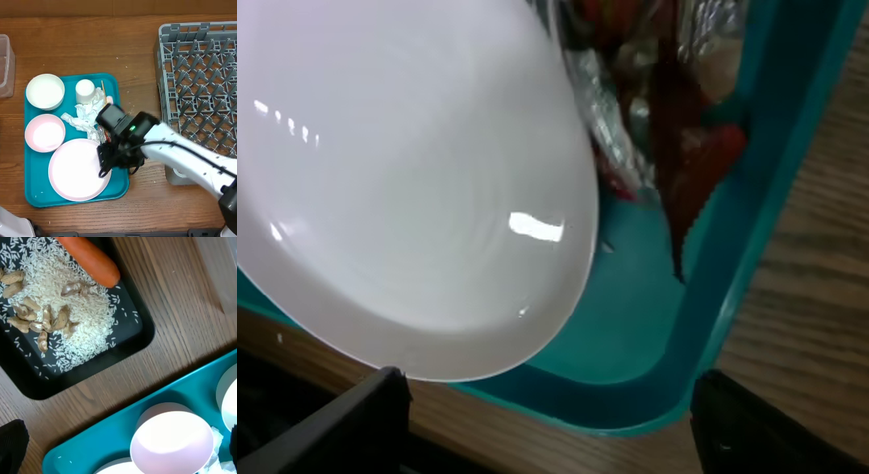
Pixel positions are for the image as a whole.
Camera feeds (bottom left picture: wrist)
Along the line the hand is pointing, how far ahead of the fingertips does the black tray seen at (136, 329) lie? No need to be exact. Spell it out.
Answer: two hundred six millimetres
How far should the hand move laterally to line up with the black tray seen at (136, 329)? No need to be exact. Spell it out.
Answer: nine millimetres right
